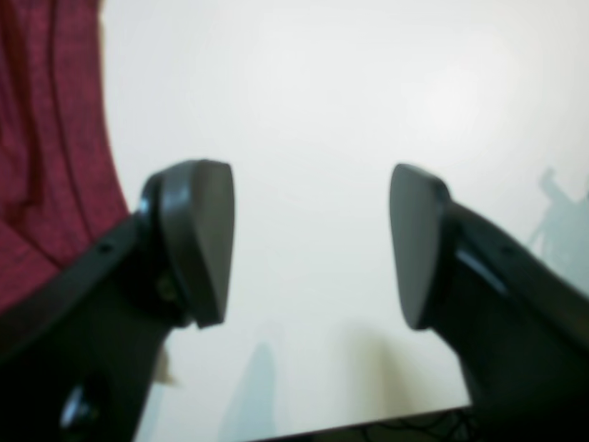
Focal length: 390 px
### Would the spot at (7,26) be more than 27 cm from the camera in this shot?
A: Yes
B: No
B: No

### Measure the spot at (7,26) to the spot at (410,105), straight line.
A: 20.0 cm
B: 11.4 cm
A: 20.0 cm

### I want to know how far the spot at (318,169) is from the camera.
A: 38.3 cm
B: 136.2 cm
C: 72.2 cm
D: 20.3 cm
D: 20.3 cm

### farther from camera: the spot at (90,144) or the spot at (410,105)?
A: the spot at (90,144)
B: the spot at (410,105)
B: the spot at (410,105)

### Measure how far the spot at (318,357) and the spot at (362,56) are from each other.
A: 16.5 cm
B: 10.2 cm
A: 16.5 cm

